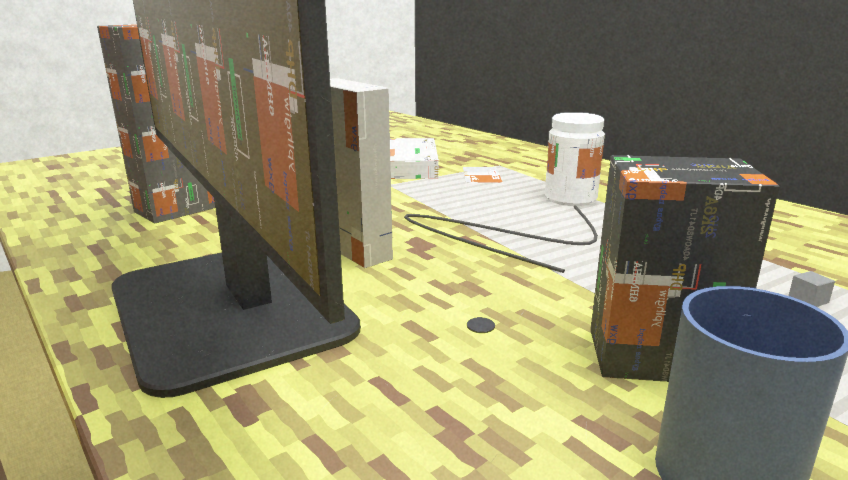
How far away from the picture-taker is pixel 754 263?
1.259ft

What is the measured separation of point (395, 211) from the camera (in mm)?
766

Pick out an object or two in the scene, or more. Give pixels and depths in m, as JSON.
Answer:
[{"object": "mug", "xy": [749, 391], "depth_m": 0.282}, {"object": "card", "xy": [482, 175], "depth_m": 0.914}]

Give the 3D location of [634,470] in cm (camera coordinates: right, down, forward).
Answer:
(12.2, 13.4, 34.6)

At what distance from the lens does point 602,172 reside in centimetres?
93.1

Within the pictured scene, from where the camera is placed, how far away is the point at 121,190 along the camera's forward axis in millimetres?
853

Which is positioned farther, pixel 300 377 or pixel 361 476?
pixel 300 377

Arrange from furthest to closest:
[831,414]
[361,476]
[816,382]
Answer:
[831,414] → [361,476] → [816,382]

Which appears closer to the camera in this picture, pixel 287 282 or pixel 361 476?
pixel 361 476

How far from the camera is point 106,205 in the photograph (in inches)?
31.18

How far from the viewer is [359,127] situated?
55.1 centimetres

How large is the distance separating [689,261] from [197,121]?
1.214 feet

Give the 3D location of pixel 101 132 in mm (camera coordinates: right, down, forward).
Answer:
(-1470, -490, 2720)

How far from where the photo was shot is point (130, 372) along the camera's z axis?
1.439 ft

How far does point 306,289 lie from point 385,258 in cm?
31.1

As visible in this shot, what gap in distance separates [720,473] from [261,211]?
0.28 metres

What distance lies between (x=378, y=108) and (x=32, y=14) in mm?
2617

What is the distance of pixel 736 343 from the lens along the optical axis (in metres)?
0.35
